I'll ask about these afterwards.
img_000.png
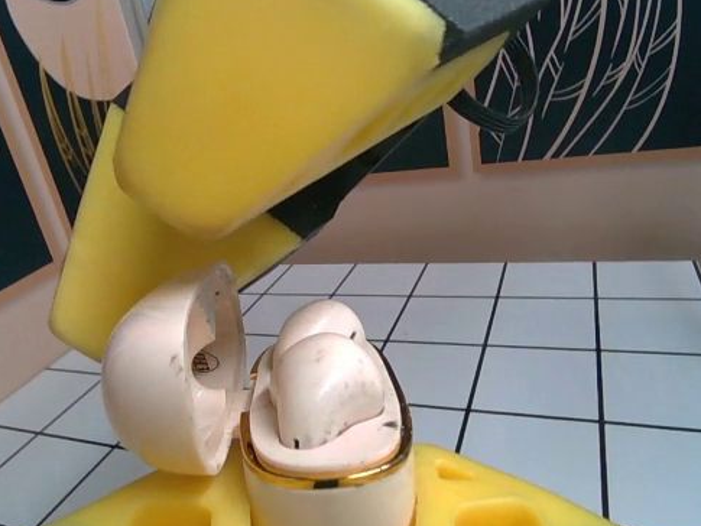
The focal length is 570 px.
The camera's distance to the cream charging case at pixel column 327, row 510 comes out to 2.4 inches.
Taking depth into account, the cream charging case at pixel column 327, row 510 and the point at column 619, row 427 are 17.2 inches apart.
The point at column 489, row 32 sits 2.8 inches from the camera.
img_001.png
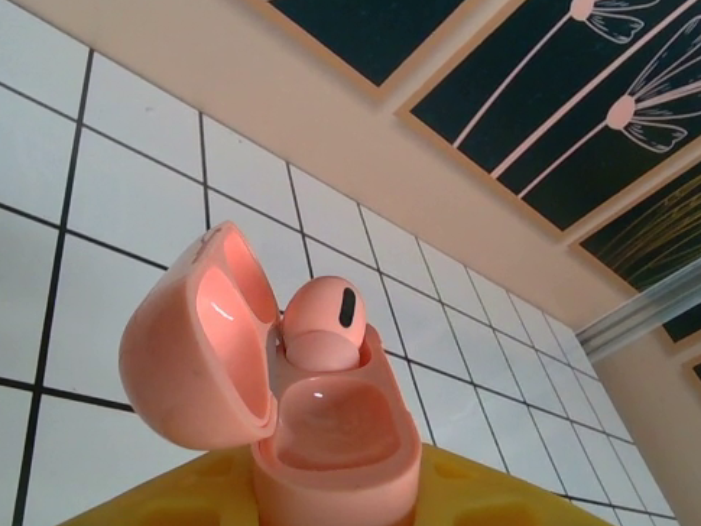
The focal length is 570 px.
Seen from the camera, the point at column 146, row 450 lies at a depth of 10.5 inches.
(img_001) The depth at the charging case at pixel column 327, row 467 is 2.8 inches.
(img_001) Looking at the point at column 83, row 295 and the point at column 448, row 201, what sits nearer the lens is the point at column 83, row 295.
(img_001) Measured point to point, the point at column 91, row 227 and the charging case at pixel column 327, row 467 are 11.7 inches apart.
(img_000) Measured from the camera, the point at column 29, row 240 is 25.5 inches away.
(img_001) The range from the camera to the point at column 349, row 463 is 2.8 inches.
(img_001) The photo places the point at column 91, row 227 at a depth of 12.8 inches.
